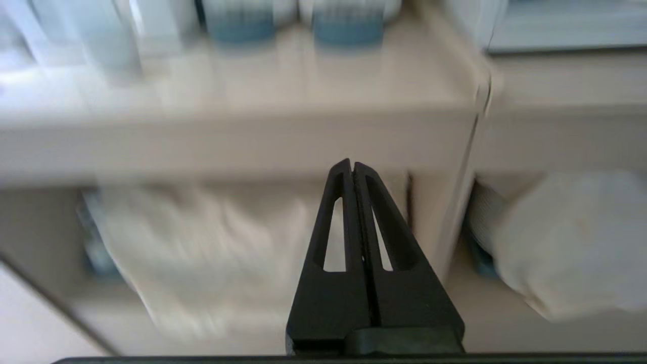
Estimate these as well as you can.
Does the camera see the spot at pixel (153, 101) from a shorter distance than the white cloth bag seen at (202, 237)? Yes
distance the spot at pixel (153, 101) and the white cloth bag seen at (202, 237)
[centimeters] 36.9
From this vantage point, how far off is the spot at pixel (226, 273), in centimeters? 76.3
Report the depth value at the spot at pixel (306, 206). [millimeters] 673
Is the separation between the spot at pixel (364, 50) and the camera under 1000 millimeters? Yes
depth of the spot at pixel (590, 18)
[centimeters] 43.6
